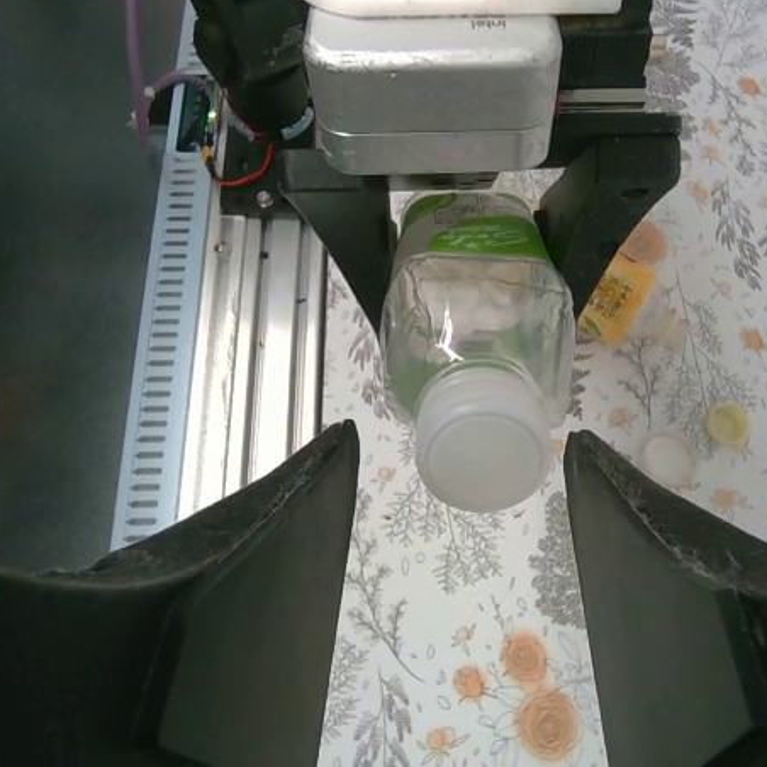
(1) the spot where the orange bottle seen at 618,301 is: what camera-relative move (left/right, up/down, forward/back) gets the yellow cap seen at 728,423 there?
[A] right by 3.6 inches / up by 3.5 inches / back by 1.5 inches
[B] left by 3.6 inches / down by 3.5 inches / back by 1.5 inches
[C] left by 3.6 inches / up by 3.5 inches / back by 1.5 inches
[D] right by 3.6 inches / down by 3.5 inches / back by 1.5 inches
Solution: C
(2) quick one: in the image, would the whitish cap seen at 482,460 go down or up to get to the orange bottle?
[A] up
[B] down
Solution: A
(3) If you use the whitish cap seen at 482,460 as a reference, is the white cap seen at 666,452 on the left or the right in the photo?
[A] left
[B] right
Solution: B
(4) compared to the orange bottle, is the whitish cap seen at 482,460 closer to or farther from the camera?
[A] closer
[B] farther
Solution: A
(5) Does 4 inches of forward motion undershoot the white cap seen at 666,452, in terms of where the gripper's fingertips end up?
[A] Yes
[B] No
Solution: A
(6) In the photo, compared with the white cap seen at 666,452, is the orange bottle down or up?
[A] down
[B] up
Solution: B
